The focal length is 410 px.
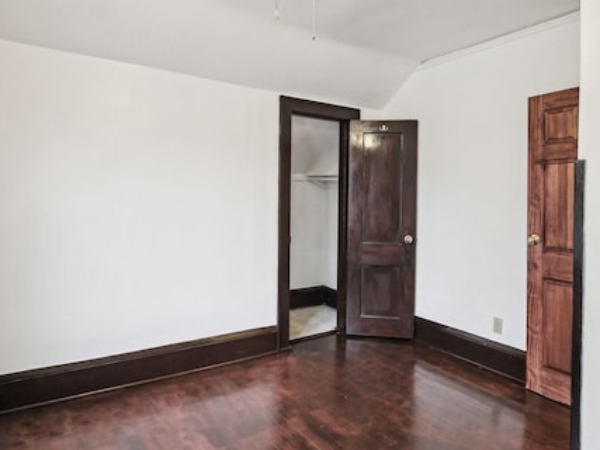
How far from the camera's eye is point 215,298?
3.46 meters

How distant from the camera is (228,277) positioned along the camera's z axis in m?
3.51

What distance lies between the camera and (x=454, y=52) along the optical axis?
344 centimetres

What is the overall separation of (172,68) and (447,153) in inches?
95.7

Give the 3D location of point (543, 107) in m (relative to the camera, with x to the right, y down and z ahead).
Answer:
(1.72, -0.83, 2.76)

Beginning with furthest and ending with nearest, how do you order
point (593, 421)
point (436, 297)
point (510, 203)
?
point (436, 297) > point (510, 203) > point (593, 421)

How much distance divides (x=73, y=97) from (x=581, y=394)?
326 centimetres

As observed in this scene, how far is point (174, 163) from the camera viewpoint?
3.20 metres

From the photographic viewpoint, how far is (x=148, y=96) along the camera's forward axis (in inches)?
120

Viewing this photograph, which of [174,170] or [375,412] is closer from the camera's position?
[375,412]

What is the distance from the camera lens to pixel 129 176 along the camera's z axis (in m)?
3.04

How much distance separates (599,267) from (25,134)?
3.19m

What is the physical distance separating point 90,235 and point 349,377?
7.05 feet

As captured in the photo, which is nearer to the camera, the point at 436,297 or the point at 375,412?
the point at 375,412

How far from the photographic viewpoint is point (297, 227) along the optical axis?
5165 mm

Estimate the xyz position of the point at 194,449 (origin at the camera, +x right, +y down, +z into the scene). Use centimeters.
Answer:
(-56, 121, 234)

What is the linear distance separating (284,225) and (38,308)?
1.89 metres

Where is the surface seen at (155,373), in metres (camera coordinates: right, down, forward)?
(-1.07, 1.09, 3.19)

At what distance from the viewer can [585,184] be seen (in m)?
1.50

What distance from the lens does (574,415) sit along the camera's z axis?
1.58 metres

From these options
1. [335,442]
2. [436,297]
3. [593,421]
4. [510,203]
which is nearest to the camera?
[593,421]

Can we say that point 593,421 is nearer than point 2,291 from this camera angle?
Yes

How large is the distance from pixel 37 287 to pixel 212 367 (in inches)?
55.1
